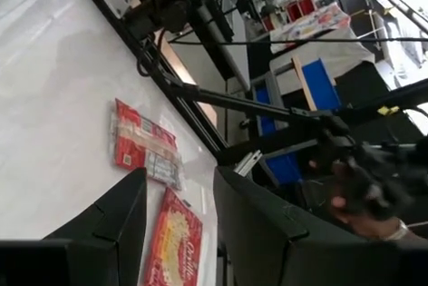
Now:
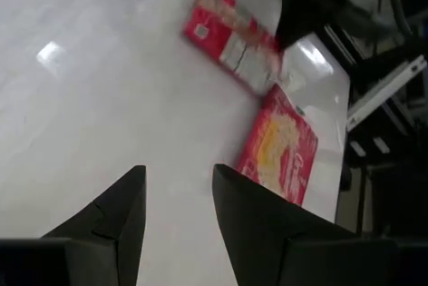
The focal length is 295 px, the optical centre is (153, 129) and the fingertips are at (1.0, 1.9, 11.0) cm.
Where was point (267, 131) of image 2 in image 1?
[165, 230]
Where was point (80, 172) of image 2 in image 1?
out of view
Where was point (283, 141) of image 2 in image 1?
[178, 235]
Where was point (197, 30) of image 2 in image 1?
[124, 160]
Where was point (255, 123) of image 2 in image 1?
[158, 225]
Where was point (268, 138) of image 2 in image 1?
[167, 236]
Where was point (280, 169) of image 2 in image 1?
[178, 260]
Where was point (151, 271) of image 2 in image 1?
out of view
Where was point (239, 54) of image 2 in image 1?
[153, 164]
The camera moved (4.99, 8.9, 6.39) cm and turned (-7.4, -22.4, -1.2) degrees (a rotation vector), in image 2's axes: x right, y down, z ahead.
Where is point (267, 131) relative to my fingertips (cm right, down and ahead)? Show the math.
Same point in image 1: (165, 230)
Lens distortion: small
Without the rotation = (165, 230) rotated by (7.4, 22.4, 1.2) degrees = (284, 198)
Parallax in y = 198 - 131 = 67 px
Pixels from centre = 198 - 129 = 69 px
Depth = (focal length * move down - pixels from centre * move ahead) / parallax = (295 * 8.9 - 69 * 6.39) / 67 = (2625.5 - 440.91) / 67 = 2184.59 / 67 = 32.6 cm
Right of the camera = (x - centre x) * depth / focal length = (267 - 153) * 32.6 / 295 = 12.6 cm
Down from the camera = (y - centre y) * depth / focal length = (131 - 129) * 32.6 / 295 = 0.2 cm
Offset = (right, down, depth) - fingertips = (12.6, 0.2, 32.6) - (1.0, 1.9, 11.0) = (11.6, -1.7, 21.6) cm
Between the fingers? no
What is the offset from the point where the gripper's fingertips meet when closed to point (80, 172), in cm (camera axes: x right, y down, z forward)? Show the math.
Same point in image 1: out of view, so can't triangulate
Estimated depth: about 21.5 cm
Right of the camera = (x - centre x) * depth / focal length = (80 - 153) * 21.5 / 295 = -5.3 cm
Down from the camera = (y - centre y) * depth / focal length = (172 - 129) * 21.5 / 295 = 3.1 cm
Offset = (right, down, depth) - fingertips = (-5.3, 3.1, 21.5) - (1.0, 1.9, 11.0) = (-6.3, 1.2, 10.5) cm
Between the fingers? no
